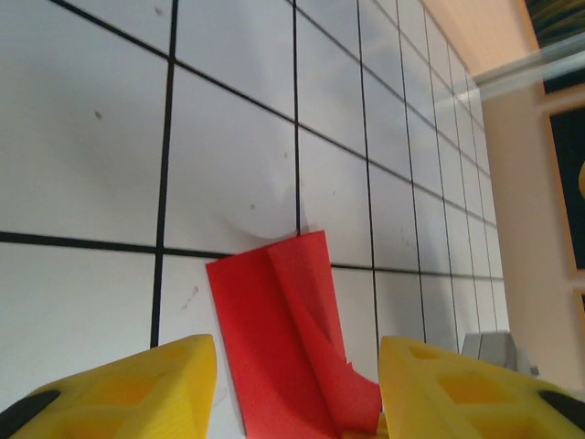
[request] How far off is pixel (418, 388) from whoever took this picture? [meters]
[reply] 0.068m.
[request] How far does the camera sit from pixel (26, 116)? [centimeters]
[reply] Looks like 13.5cm.
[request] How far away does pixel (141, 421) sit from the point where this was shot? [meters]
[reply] I'd say 0.057m.
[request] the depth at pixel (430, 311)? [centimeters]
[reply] Pixel (430, 311) sits about 39.5cm away.
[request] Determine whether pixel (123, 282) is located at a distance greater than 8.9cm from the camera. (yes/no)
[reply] yes
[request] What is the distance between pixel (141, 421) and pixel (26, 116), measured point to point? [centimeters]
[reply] Roughly 13.0cm.
